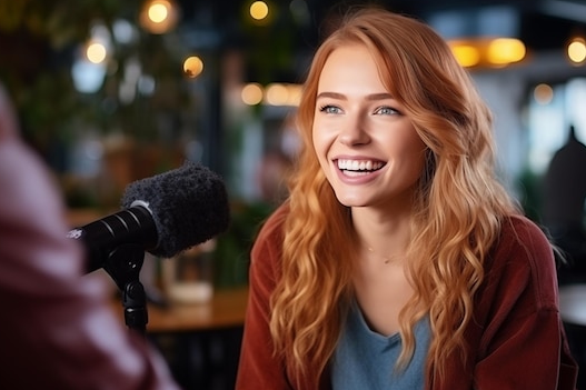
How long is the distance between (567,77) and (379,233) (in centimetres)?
1355

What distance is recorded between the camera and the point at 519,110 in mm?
15626

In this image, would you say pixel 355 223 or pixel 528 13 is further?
pixel 528 13

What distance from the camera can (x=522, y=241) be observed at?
1.89 metres

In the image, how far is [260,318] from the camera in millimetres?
2033

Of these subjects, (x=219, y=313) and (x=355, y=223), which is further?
(x=219, y=313)

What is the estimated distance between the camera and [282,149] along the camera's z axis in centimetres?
1381

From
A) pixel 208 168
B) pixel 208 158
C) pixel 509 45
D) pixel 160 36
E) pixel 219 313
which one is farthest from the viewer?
pixel 208 158

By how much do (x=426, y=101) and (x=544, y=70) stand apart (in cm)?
1382

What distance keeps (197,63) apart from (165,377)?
399 cm

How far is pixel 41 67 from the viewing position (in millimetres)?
8696

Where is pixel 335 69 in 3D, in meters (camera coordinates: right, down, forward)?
(0.08, -0.24, 1.92)

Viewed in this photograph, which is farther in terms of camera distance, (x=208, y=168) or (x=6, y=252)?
(x=208, y=168)

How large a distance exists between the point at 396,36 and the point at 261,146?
16.6 meters

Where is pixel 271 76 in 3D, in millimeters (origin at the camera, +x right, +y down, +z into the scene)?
(-139, -785, 6756)

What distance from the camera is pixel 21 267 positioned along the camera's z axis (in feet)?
2.40

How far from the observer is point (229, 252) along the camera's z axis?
4.20m

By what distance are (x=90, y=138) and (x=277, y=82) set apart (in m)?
7.18

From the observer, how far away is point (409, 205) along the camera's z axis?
1.98m

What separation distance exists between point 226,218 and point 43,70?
6787 millimetres

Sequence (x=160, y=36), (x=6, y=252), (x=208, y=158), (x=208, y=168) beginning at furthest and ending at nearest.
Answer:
(x=208, y=158) > (x=160, y=36) > (x=208, y=168) > (x=6, y=252)

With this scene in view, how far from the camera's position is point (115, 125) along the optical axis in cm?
691

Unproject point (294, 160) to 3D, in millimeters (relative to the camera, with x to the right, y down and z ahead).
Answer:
(2, -77, 2281)
